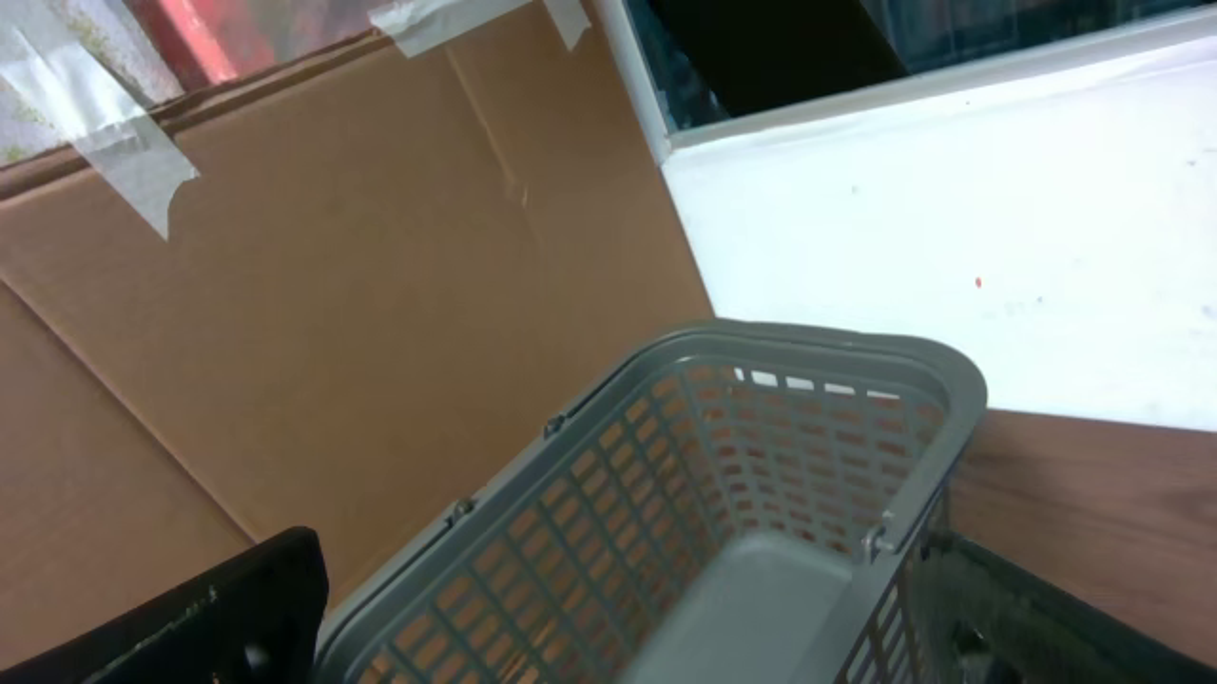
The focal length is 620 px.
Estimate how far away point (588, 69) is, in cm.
70.0
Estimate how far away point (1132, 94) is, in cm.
48.4
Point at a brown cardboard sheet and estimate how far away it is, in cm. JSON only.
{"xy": [421, 263], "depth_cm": 56.9}
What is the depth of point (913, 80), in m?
0.60
